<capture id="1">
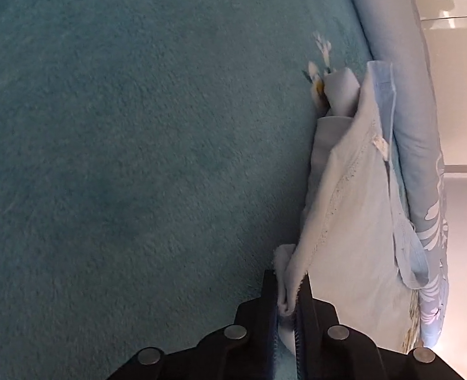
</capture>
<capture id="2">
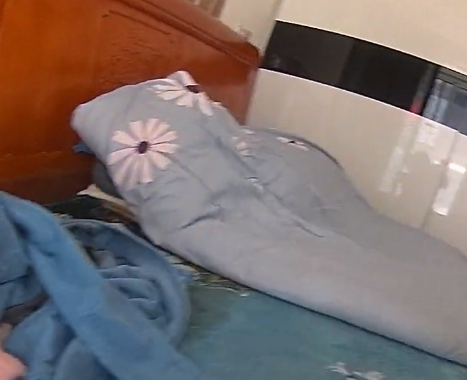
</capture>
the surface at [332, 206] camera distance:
50.5 inches
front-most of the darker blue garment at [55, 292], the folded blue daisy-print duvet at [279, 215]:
The darker blue garment
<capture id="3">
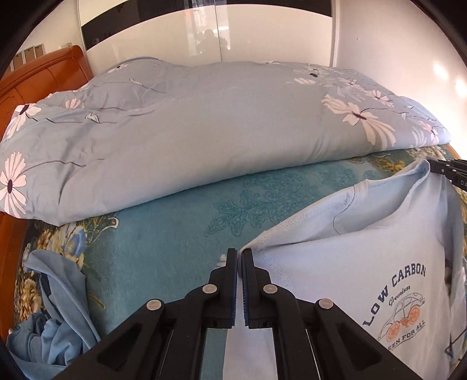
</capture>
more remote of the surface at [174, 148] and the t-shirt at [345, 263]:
The surface at [174, 148]
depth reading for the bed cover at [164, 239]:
10.3 inches
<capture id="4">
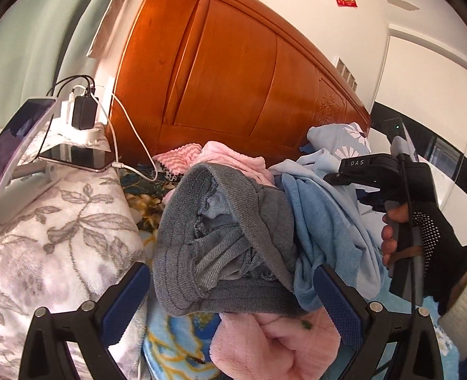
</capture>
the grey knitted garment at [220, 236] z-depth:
7.6 inches
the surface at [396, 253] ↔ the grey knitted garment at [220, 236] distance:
7.4 inches
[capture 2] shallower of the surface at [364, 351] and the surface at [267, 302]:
The surface at [364, 351]
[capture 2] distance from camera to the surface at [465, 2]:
64.0 inches
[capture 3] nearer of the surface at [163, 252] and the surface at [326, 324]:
The surface at [326, 324]
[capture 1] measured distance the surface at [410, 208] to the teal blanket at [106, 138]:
20.8 inches
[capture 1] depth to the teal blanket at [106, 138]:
2.8 inches
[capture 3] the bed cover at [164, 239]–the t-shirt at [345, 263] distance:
9.8 inches
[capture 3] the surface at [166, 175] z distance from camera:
11.5 inches
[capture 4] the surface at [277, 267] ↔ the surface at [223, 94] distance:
18.2 inches
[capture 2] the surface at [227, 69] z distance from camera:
60.2 inches
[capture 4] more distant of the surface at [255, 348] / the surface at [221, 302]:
The surface at [221, 302]
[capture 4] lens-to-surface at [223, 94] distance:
19.1 inches
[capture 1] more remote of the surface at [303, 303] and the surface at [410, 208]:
The surface at [410, 208]
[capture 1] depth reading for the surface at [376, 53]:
12.2 inches
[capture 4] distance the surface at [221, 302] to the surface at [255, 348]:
2.5 inches
